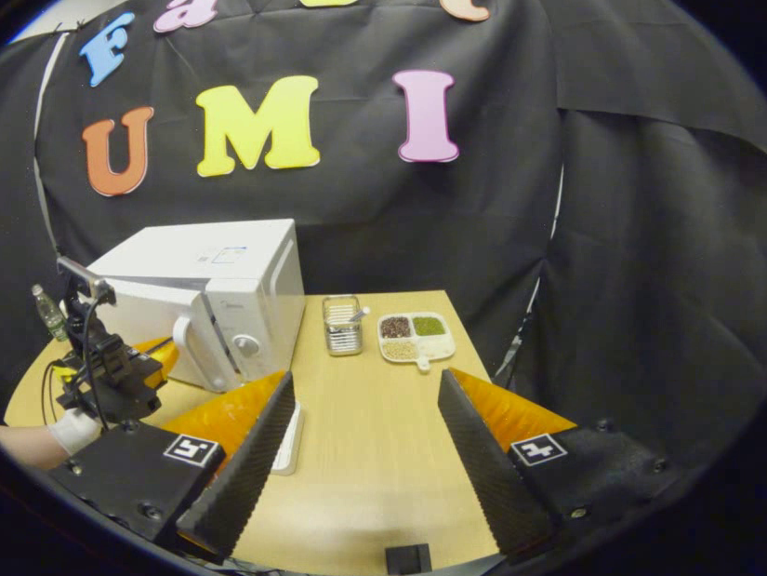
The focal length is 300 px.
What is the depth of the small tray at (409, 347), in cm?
62.0
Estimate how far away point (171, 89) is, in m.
0.620
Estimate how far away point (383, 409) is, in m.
0.444
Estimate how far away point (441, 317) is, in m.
0.647
